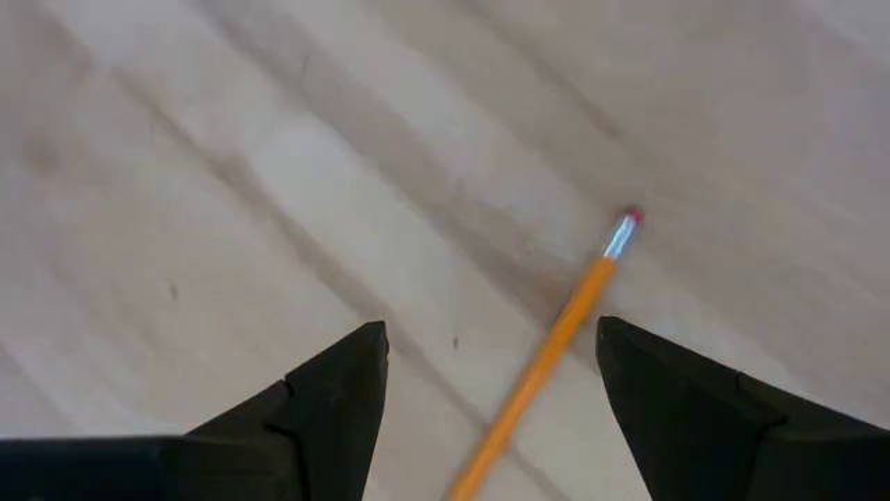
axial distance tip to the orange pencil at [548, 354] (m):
0.046
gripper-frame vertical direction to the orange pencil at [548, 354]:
down
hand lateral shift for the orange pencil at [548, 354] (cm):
right 2.6
